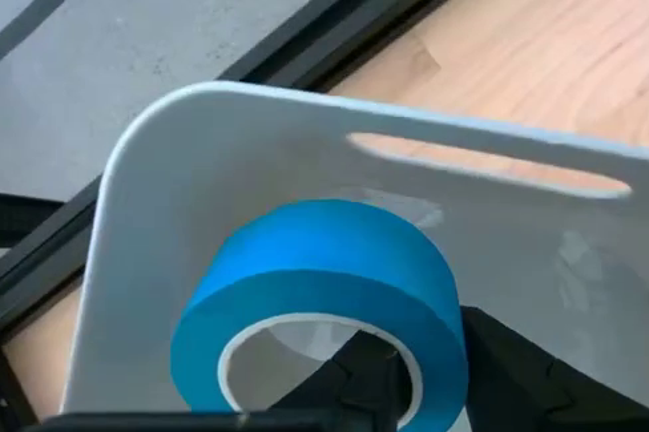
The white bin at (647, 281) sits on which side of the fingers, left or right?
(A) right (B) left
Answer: (A) right
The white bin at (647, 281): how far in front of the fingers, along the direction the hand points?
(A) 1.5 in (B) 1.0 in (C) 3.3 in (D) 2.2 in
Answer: (B) 1.0 in
